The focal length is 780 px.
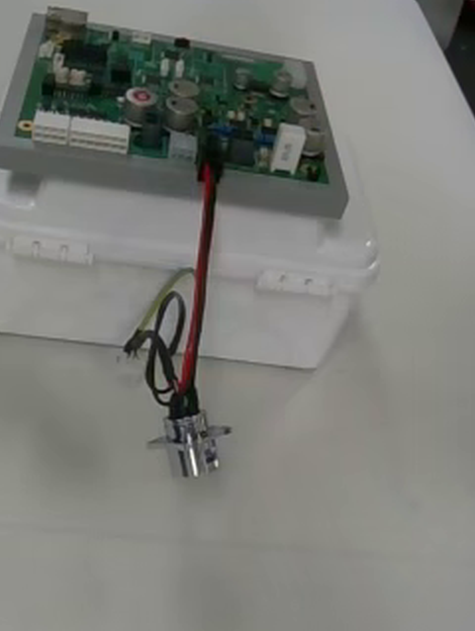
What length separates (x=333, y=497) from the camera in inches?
18.65

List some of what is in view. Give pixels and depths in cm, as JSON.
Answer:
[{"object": "harness", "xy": [192, 345], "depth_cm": 40.2}, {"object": "board", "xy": [171, 113], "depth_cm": 43.4}]

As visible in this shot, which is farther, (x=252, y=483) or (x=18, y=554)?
(x=252, y=483)

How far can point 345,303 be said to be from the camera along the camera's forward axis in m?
0.48

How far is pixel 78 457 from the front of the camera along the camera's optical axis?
453 millimetres

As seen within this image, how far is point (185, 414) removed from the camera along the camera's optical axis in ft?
1.27

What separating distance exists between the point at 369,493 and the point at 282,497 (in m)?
0.06

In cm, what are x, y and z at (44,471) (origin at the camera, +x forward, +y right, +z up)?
(44.1, -11.1, -9.0)

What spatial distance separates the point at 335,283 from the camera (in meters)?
0.47

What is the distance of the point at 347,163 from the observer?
0.54m

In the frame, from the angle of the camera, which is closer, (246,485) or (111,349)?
(246,485)

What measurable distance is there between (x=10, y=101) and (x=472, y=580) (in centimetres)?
38.3

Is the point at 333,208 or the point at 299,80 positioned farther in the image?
the point at 299,80

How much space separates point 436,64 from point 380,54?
2.91 inches

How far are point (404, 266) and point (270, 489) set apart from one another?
0.27m

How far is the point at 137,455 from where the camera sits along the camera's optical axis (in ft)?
1.52

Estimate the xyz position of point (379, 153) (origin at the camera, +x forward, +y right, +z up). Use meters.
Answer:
(0.792, 0.142, 0.163)

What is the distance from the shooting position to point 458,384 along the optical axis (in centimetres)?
57.2
